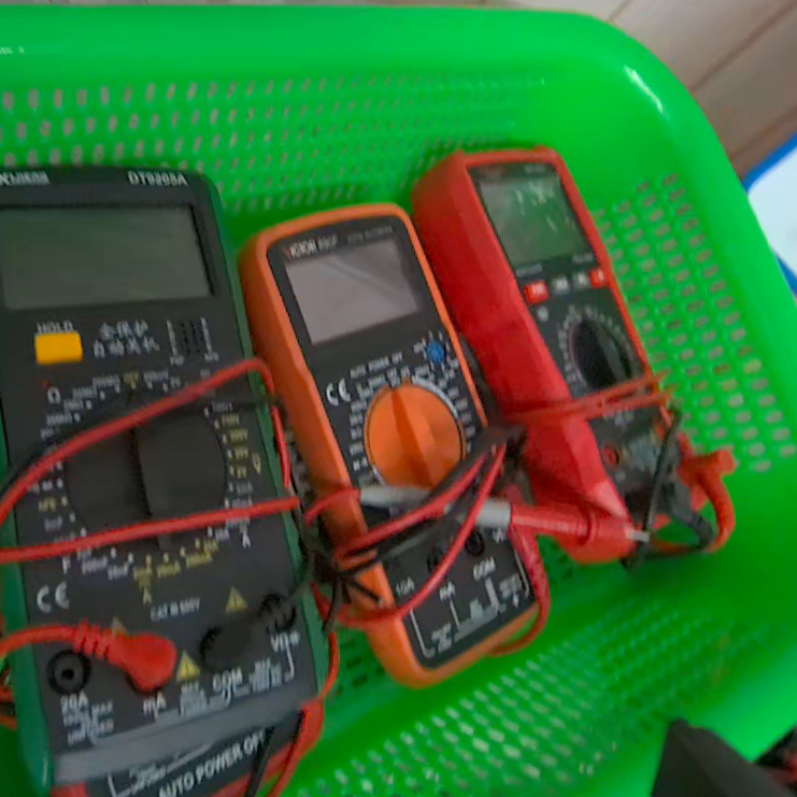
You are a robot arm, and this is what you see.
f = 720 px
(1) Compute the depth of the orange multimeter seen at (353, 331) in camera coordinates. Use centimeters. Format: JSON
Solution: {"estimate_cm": 27.9}
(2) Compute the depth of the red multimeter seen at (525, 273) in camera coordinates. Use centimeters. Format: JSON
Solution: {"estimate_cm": 30.3}
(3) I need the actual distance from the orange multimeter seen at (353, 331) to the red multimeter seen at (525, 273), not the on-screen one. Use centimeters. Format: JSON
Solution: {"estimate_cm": 8.0}
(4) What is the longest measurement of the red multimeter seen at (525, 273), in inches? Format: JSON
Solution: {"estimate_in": 6.0}
